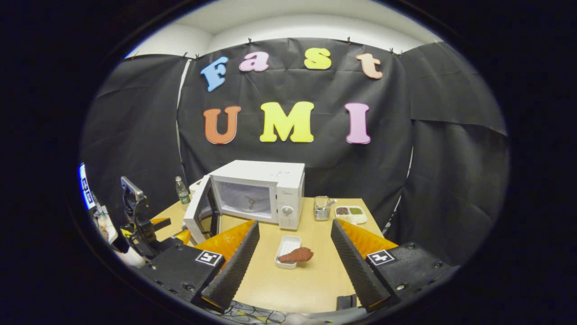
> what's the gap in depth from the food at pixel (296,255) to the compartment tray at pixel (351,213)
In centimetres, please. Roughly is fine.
about 31 cm
